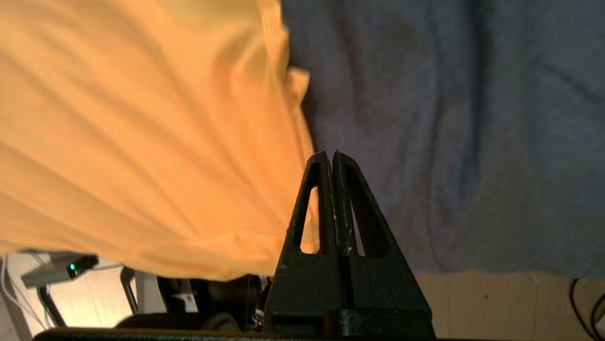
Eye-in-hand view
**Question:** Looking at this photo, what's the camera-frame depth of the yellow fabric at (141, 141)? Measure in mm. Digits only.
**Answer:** 203

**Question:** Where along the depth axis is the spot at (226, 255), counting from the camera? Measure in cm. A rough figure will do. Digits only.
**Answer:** 23

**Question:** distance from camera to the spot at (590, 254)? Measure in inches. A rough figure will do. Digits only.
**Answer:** 7

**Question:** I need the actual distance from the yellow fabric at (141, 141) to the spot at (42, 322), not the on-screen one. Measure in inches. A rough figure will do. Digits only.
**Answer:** 55

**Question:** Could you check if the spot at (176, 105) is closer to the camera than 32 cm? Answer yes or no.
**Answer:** Yes.

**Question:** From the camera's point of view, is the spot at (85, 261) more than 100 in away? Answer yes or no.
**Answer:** No.

